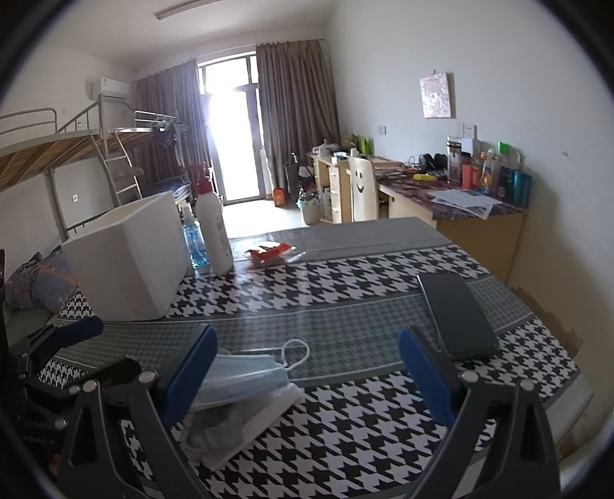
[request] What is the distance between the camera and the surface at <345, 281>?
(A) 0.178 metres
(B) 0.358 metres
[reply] B
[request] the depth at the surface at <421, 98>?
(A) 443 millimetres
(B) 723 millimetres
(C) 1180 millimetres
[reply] C
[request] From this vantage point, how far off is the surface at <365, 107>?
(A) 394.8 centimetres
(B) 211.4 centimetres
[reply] B
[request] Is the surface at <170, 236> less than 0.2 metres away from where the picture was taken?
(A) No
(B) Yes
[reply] A
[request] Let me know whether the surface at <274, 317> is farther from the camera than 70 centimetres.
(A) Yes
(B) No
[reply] B
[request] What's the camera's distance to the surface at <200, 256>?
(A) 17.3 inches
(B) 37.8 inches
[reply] A
